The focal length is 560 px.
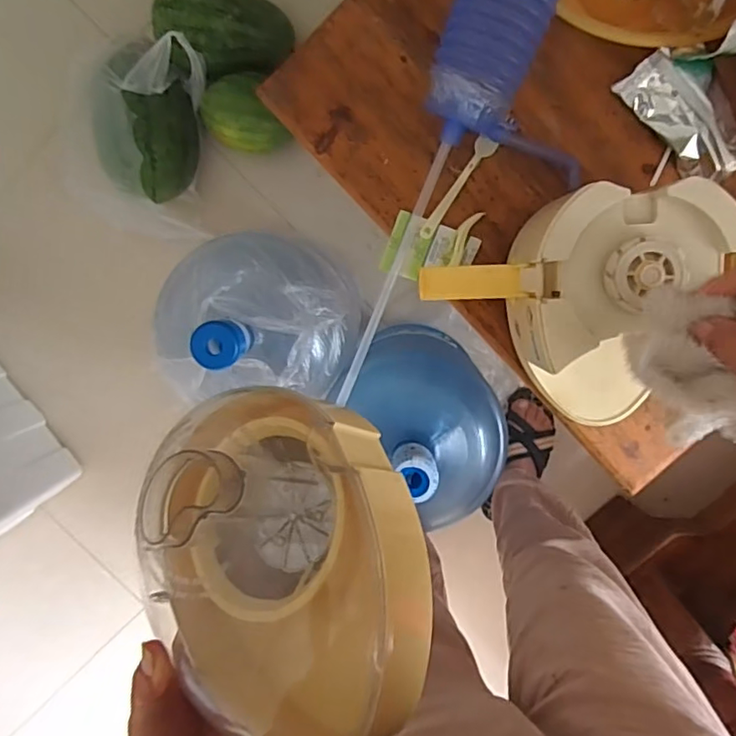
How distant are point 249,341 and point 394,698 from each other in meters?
0.47

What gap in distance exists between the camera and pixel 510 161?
544 millimetres

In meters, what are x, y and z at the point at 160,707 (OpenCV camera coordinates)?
(-0.115, 0.187, 0.326)

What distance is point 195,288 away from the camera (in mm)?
714

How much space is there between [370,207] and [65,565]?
3.607ft

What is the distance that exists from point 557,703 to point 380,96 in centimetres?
59.6

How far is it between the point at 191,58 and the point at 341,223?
0.39 m

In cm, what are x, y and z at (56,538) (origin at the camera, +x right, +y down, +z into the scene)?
(-64.7, 35.1, 120.6)

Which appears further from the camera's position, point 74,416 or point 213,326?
point 74,416

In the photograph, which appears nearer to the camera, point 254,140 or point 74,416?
point 254,140

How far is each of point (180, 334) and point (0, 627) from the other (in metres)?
0.94

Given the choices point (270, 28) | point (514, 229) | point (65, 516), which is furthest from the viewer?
point (65, 516)

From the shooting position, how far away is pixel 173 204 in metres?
1.03

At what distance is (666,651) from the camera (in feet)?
2.04

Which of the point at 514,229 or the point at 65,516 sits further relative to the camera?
the point at 65,516

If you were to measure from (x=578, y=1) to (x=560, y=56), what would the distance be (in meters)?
0.06

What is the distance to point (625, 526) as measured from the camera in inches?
40.20

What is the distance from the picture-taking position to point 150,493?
0.37m

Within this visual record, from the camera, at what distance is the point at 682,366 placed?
331mm

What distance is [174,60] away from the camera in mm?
900

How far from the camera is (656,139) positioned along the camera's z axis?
0.53m

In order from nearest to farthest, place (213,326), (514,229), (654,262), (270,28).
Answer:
(654,262) < (514,229) < (213,326) < (270,28)

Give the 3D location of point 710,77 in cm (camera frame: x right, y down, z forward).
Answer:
(31.6, -26.9, 49.9)
